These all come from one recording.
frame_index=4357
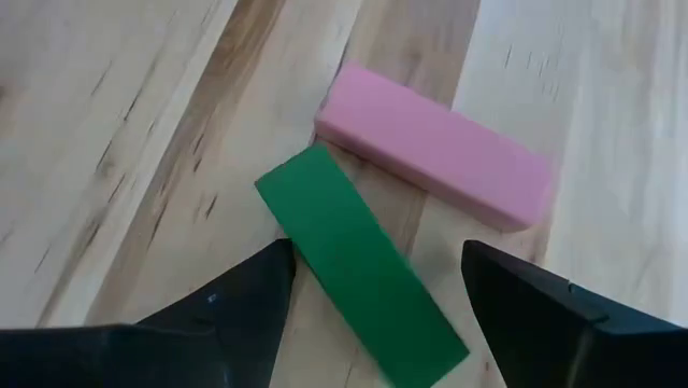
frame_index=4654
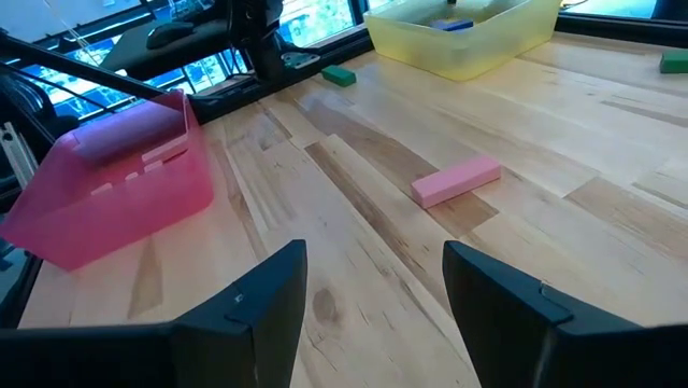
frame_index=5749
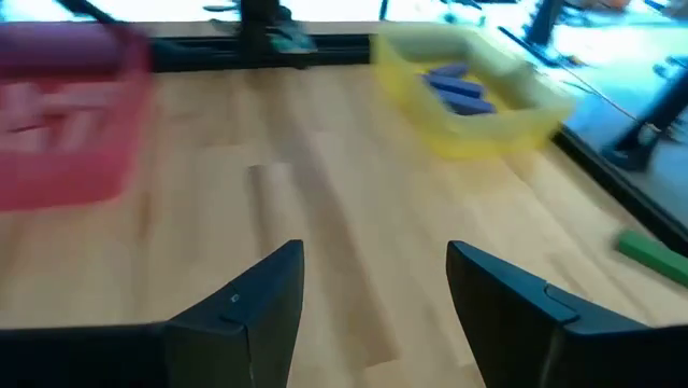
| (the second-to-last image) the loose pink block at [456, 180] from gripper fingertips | 204 millimeters |
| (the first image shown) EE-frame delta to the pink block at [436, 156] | right 12 millimeters, up 32 millimeters, back 5 millimeters |
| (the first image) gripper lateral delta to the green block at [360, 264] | left 8 millimeters |
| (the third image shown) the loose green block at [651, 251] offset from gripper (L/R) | right 284 millimeters |
